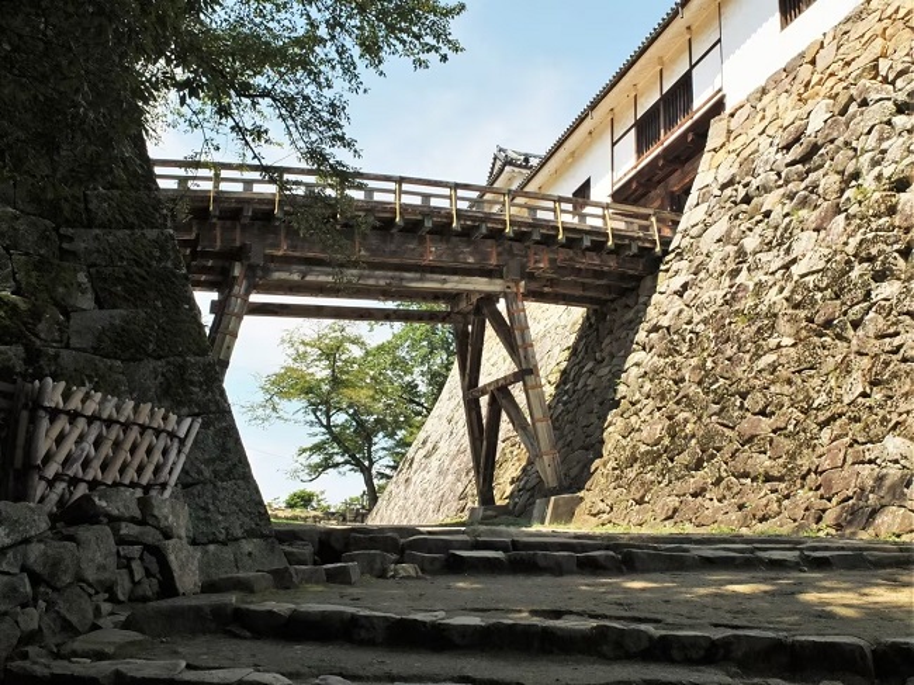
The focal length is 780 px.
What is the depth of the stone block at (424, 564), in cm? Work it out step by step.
Endpoints: (403, 561), (446, 565)
Real span ≈ 35.8 cm
Apparent span = √((446 - 403)² + (565 - 561)²) = 43 px
Distance = focal length · real span / apparent span = 780 · 35.8 / 43 = 649.4 cm
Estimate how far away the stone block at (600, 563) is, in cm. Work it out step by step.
Endpoints: (576, 562), (622, 563)
Real span ≈ 37.4 cm
Apparent span = √((622 - 576)² + (563 - 562)²) = 46 px
Distance = focal length · real span / apparent span = 780 · 37.4 / 46 = 634.2 cm
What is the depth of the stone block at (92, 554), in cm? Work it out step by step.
Endpoints: (88, 525), (104, 591)
Real span ≈ 36.7 cm
Apparent span = √((104 - 88)² + (591 - 525)²) = 68 px
Distance = focal length · real span / apparent span = 780 · 36.7 / 68 = 421.0 cm
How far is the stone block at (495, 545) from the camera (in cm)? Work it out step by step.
Endpoints: (473, 544), (512, 547)
Real span ≈ 36.3 cm
Apparent span = √((512 - 473)² + (547 - 544)²) = 39 px
Distance = focal length · real span / apparent span = 780 · 36.3 / 39 = 726.0 cm
